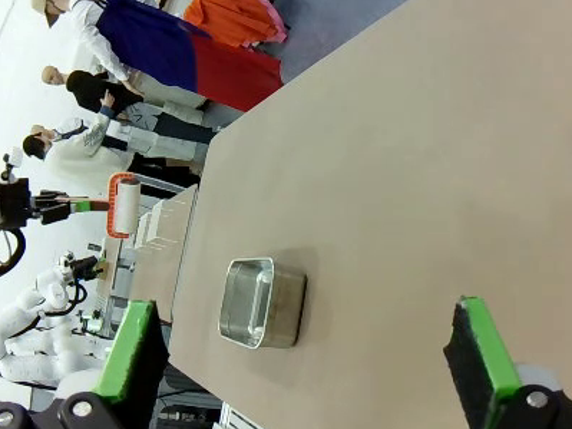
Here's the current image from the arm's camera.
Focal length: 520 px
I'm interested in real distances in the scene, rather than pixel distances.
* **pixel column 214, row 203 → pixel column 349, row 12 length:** 198.2 centimeters
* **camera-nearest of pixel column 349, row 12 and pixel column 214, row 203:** pixel column 214, row 203
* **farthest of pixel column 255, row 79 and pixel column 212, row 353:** pixel column 255, row 79
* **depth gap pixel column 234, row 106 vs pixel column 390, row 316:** 213.1 centimeters
